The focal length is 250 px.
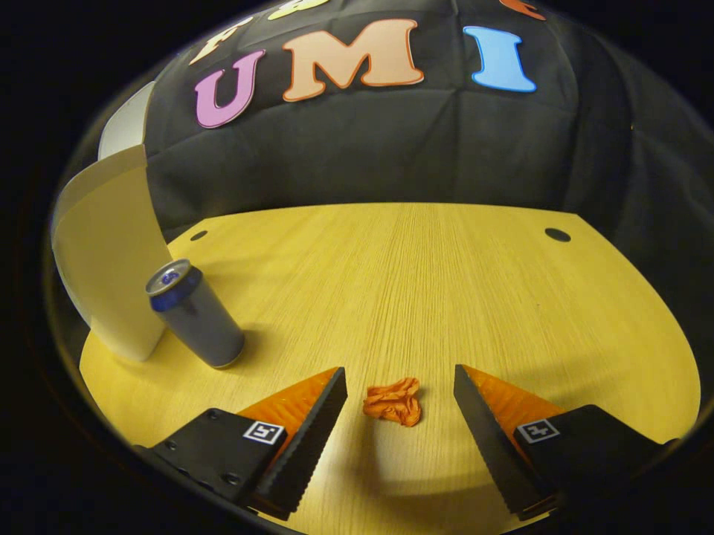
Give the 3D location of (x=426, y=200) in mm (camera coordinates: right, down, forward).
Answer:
(167, -194, 573)

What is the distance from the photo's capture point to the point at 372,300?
0.862 ft

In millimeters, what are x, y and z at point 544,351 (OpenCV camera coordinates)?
(171, 86, 165)

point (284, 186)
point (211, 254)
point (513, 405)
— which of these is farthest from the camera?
point (284, 186)

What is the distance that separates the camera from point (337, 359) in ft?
0.665

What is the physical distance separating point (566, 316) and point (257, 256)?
1.486ft

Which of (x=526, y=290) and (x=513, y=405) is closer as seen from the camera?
(x=513, y=405)

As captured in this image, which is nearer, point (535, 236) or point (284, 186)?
point (535, 236)

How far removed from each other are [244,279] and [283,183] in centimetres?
39.3

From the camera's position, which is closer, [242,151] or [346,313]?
[346,313]

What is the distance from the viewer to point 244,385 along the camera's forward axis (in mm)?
185

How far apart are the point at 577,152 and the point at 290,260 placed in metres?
0.751

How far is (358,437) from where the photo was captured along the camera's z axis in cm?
13.7

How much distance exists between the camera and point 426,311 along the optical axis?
237mm

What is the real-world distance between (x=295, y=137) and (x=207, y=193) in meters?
0.379

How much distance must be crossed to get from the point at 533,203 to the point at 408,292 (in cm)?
51.7

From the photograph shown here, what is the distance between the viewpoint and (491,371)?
0.164 meters

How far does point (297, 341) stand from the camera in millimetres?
226

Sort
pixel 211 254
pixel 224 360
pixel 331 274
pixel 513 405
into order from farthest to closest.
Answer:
pixel 211 254
pixel 331 274
pixel 224 360
pixel 513 405

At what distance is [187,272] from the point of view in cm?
16.6

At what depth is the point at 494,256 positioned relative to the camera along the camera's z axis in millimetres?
305

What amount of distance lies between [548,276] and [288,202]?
2.078 ft

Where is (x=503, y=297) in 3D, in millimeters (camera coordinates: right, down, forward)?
(163, 35, 236)
